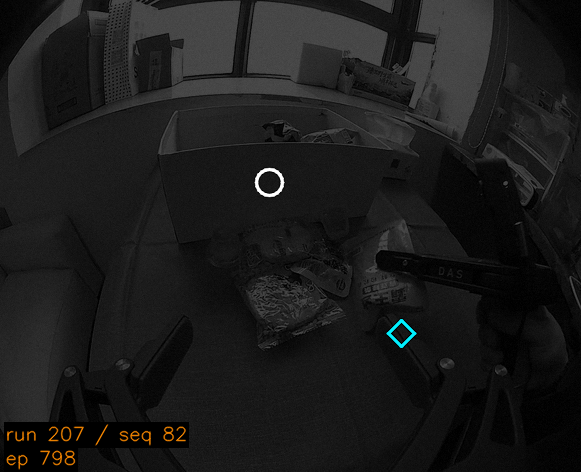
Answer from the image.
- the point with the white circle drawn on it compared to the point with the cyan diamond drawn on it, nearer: The point with the cyan diamond drawn on it.
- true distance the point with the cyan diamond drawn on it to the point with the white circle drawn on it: 20.0 cm.
